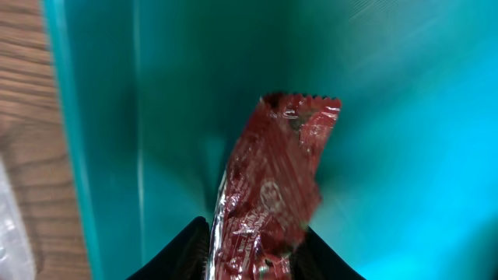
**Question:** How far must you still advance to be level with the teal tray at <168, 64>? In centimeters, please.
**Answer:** 1.4 centimeters

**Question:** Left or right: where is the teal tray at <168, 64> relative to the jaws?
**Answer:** left

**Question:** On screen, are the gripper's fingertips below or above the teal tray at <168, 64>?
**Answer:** below

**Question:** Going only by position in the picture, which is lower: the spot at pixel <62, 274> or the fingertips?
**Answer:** the spot at pixel <62, 274>

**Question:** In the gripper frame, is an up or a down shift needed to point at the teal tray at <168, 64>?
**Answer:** up

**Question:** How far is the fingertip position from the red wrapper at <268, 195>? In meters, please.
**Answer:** 0.024 meters

